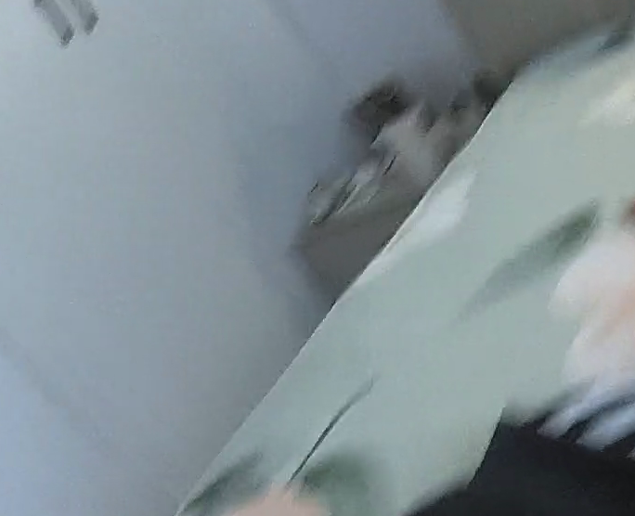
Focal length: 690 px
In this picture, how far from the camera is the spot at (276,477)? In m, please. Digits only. 0.49
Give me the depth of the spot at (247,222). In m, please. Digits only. 1.45
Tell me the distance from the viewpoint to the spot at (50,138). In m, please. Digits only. 1.21
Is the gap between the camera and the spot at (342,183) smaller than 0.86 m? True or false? false
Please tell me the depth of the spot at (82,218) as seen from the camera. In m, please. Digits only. 1.23
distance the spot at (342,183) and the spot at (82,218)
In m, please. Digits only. 0.54
